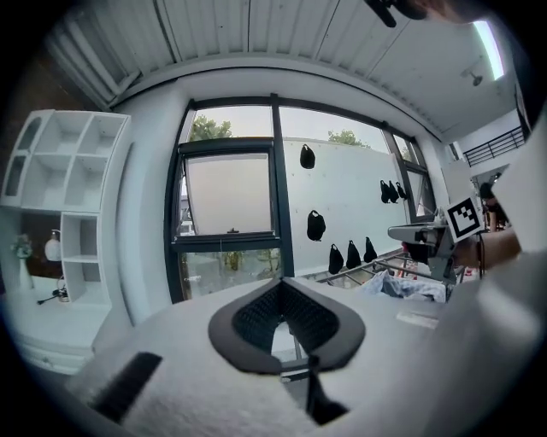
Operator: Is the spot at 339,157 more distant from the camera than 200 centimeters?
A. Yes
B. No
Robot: B. No
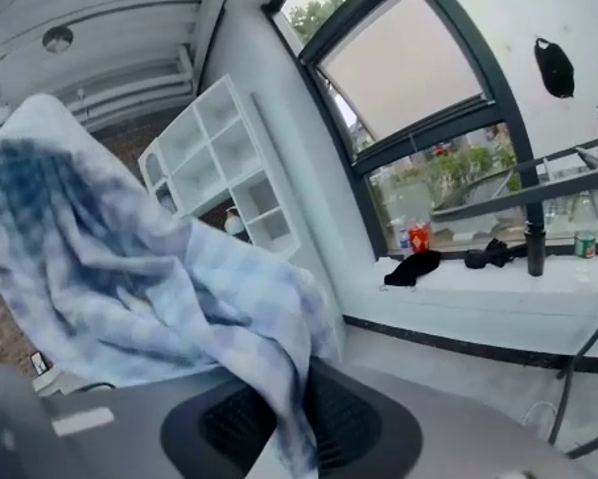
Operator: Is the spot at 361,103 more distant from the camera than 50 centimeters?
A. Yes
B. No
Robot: A. Yes
